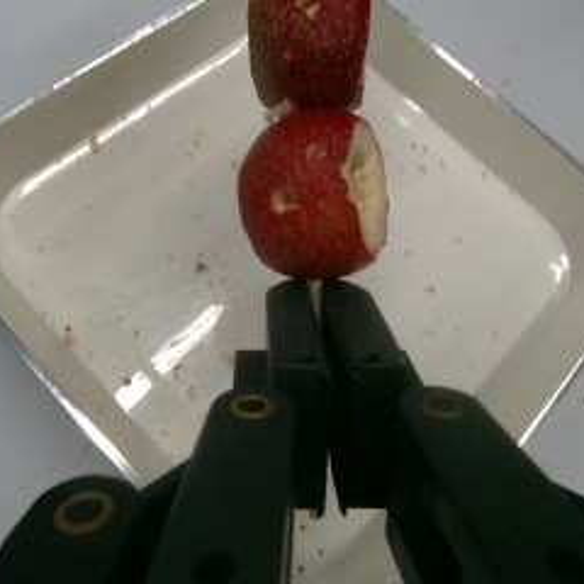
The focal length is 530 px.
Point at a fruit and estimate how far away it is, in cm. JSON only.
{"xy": [312, 176], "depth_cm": 8.8}
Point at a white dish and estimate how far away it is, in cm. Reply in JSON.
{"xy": [96, 249], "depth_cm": 14.4}
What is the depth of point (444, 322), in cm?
15.1
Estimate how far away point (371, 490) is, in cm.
7.6
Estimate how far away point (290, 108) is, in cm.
9.6
